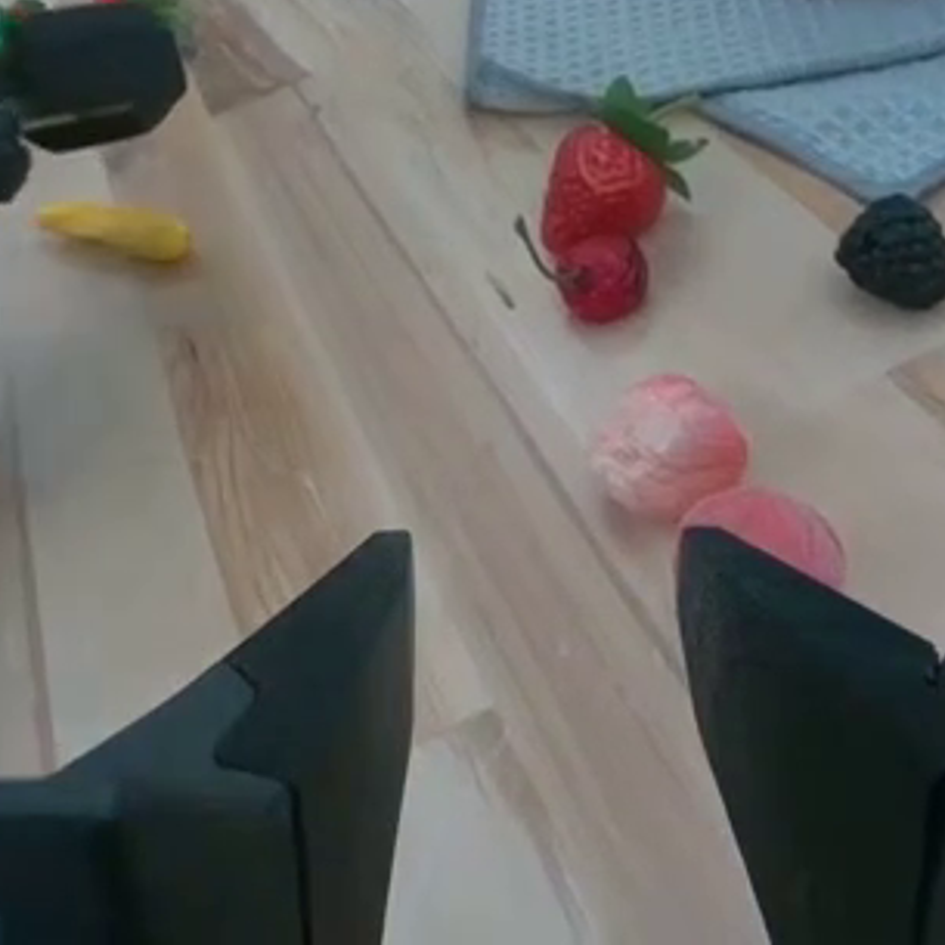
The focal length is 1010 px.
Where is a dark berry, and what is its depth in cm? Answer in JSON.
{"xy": [893, 249], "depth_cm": 22.8}
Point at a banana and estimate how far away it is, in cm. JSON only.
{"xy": [119, 230], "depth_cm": 32.1}
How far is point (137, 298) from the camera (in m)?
0.312
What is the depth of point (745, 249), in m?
0.263
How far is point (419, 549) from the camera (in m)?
0.225
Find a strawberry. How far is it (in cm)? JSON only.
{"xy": [605, 171], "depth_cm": 25.9}
